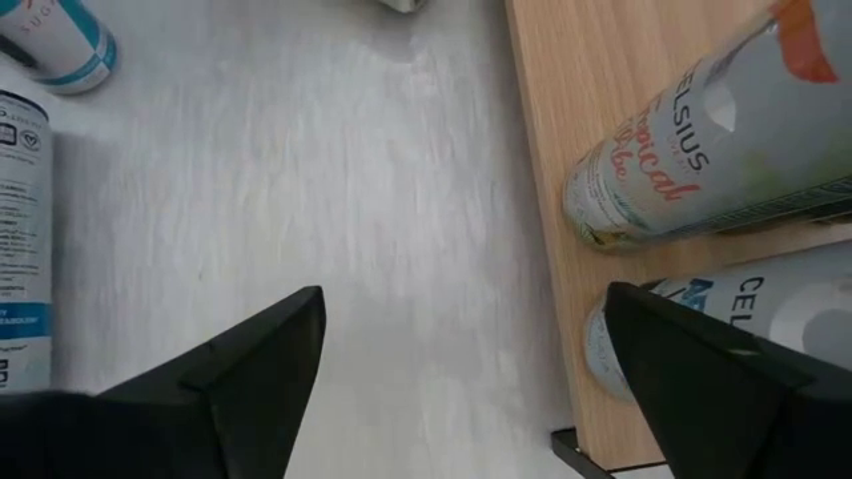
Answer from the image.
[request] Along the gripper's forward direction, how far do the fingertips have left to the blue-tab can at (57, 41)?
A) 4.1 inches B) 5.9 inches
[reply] B
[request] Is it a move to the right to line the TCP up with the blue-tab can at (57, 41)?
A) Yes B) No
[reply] B
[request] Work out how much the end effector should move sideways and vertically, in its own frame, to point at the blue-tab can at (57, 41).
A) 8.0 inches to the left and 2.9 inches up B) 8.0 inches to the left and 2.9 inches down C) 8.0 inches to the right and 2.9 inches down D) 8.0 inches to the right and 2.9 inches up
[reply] A
